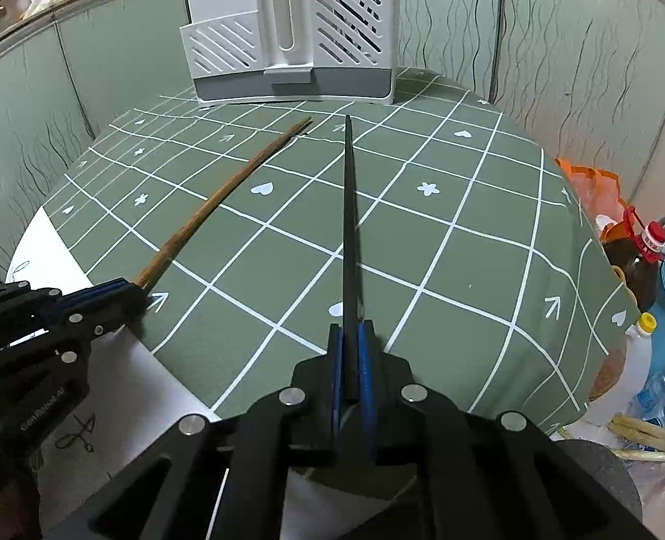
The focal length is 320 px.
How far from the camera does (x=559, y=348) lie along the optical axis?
0.443 ft

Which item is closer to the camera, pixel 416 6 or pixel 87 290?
pixel 87 290

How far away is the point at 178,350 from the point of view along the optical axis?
14.1 cm

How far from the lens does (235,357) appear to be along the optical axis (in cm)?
13.7

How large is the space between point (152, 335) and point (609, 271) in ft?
0.96

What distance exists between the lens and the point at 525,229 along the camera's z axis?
16.5 cm

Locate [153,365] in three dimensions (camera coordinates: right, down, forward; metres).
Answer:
(-0.088, 0.047, 0.136)

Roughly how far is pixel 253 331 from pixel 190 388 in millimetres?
41

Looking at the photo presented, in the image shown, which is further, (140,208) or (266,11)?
(266,11)

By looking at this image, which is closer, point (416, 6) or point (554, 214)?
point (554, 214)

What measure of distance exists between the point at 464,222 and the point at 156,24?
103.9 cm

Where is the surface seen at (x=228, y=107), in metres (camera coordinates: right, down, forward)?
(-0.124, -0.189, 0.328)

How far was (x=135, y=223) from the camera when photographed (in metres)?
0.21

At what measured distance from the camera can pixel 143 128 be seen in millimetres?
331

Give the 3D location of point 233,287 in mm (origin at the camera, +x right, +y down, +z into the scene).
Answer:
(-52, 9, 162)

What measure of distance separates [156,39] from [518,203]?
104.4 centimetres

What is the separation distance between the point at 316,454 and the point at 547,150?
0.80 metres

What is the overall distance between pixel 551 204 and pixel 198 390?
231 millimetres

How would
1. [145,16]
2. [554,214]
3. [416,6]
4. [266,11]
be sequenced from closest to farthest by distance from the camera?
[554,214], [266,11], [416,6], [145,16]

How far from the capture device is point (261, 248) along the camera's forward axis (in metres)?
0.18

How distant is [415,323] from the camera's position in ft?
0.46

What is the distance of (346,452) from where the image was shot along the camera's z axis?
4.22 inches

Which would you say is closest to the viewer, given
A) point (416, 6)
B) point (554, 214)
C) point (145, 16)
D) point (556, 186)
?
point (554, 214)
